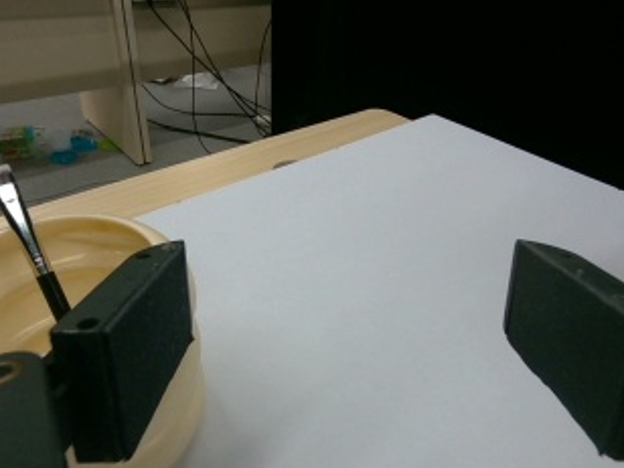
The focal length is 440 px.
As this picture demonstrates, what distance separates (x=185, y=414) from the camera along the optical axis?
0.667 ft

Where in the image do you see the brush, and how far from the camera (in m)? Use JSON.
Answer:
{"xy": [27, 242], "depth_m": 0.183}

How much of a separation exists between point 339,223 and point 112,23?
55.54 inches

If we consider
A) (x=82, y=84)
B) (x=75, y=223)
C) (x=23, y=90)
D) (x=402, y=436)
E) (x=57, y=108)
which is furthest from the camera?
(x=57, y=108)

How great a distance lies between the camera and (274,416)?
237 millimetres

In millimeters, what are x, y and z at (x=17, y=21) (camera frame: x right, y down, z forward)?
(-853, -616, 1268)

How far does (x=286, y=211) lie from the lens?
396 mm

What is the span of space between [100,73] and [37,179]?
0.482 metres

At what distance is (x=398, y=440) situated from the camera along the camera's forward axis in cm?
23.2

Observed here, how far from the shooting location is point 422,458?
22.5 centimetres

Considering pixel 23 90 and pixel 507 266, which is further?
pixel 23 90

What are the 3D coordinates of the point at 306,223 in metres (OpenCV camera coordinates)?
(-0.004, -0.009, 0.384)

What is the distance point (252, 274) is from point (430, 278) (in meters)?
0.137

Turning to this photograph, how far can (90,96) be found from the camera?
6.161 ft

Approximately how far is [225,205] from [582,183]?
0.393 meters

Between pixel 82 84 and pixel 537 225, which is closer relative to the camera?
pixel 537 225

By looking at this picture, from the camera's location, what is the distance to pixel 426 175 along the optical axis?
47.5 centimetres

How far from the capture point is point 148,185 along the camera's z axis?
450mm
